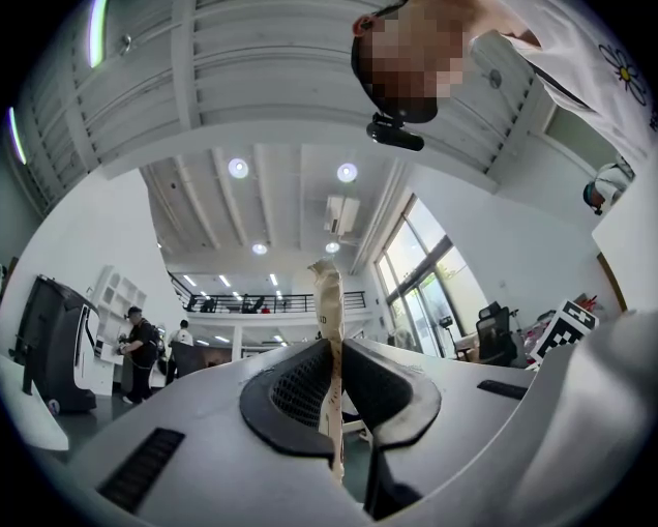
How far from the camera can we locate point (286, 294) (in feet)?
20.742

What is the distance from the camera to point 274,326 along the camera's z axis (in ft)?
16.457

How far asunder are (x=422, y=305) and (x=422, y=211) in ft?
7.990

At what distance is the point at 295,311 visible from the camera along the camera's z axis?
5.525 metres

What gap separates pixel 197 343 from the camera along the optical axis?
5002 mm

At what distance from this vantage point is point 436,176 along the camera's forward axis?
266.6 cm

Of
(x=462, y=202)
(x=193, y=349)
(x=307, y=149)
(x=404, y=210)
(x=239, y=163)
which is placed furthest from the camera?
(x=193, y=349)

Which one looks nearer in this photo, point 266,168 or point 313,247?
point 266,168

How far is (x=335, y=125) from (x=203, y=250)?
287.43 inches

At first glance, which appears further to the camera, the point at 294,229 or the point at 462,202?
the point at 294,229

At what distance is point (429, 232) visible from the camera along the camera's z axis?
335.0 cm

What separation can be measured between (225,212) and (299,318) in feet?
15.233

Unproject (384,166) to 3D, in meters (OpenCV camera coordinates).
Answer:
(1.619, -2.867, 4.021)

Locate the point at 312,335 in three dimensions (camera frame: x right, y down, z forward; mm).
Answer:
(-650, 2927, 5957)

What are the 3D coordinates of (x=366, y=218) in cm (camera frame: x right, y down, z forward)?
(137.7, -163.1, 550.6)

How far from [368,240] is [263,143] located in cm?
469.1

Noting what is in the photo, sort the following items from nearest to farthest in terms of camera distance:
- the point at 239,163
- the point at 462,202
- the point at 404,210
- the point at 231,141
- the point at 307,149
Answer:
the point at 231,141 → the point at 462,202 → the point at 239,163 → the point at 307,149 → the point at 404,210

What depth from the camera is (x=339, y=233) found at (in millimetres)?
5294

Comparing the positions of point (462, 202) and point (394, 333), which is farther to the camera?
point (394, 333)

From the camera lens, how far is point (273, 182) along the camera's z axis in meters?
4.379

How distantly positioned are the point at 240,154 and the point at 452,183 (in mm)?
5240

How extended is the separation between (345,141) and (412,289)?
4106 mm

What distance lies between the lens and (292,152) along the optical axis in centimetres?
377.1
